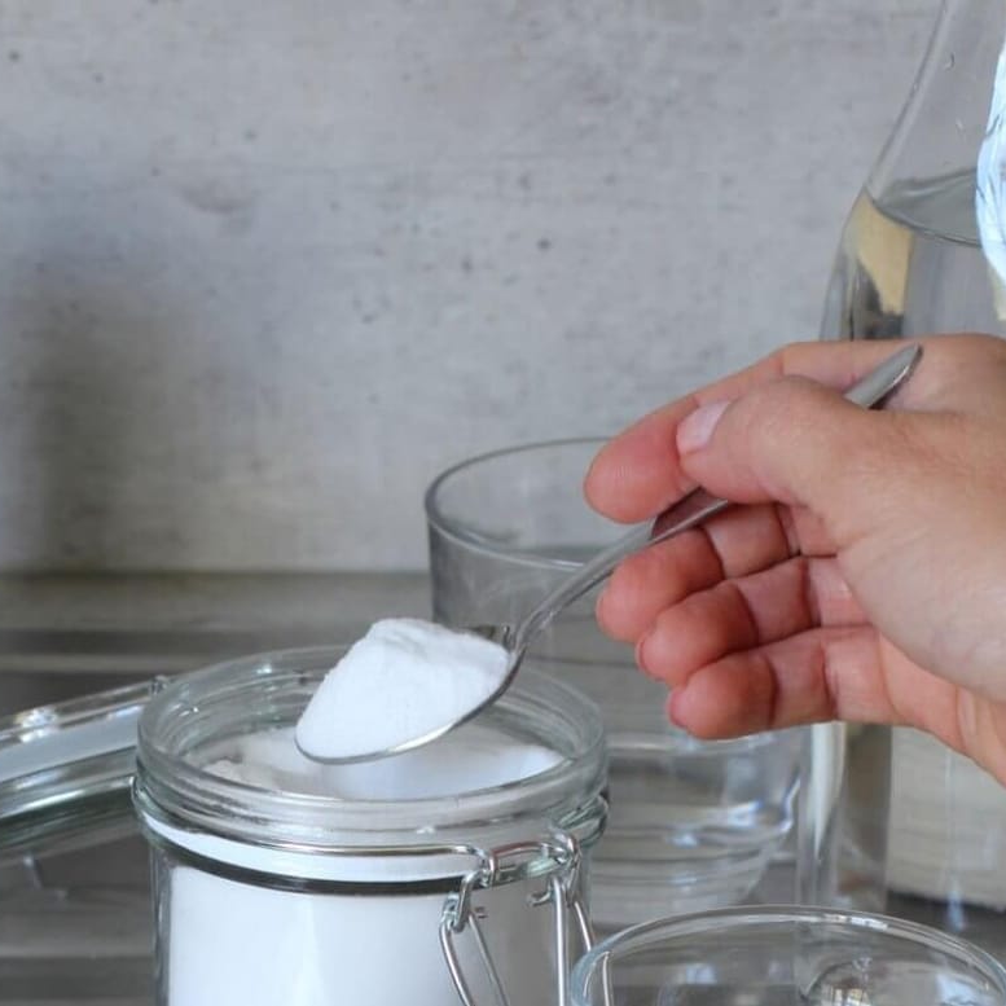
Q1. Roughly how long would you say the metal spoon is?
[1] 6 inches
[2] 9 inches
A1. 1

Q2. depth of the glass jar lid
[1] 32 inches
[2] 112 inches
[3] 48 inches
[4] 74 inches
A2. 1

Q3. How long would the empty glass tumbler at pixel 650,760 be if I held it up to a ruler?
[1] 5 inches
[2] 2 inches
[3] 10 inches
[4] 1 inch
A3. 1

